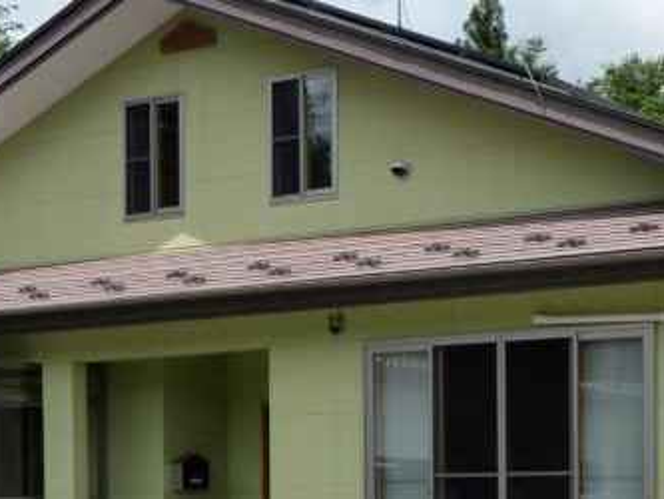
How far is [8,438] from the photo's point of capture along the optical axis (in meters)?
18.0

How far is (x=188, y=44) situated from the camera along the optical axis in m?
18.4

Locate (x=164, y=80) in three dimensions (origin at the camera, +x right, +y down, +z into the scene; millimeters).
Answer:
(-1302, -1319, 18556)

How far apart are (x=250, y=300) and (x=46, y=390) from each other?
2.91 meters

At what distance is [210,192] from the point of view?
1824 cm

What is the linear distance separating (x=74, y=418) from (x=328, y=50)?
3.31 meters

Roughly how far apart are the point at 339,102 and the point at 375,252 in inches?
81.0

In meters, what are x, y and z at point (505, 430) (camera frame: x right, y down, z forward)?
(1.08, 1.13, 14.64)

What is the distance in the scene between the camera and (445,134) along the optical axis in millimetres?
16738

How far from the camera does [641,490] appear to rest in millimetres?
14009

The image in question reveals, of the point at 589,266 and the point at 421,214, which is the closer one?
the point at 589,266

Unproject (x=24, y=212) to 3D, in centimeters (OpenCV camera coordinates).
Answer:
(-251, -30, 1957)

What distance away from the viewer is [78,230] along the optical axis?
19.2m

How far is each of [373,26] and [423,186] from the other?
158cm

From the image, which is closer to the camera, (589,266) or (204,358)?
(589,266)

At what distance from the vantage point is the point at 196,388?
59.8ft

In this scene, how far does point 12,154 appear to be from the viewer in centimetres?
1960

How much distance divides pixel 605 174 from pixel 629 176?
212 mm

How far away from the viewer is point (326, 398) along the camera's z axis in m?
15.7

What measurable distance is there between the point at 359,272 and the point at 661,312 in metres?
2.05

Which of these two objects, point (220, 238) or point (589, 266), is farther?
point (220, 238)
